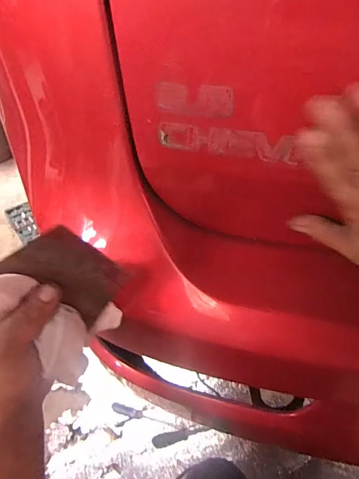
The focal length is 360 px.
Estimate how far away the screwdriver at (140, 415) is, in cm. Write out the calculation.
Edges: (111, 406), (175, 427)
Physical size parallel to the image plane ≈ 18.7 cm
Apparent size = sqrt((175 - 111)^2 + (427 - 406)^2) = 67 px
Distance = focal length * physical size / apparent size = 360 * 18.7 / 67 = 100.5 cm
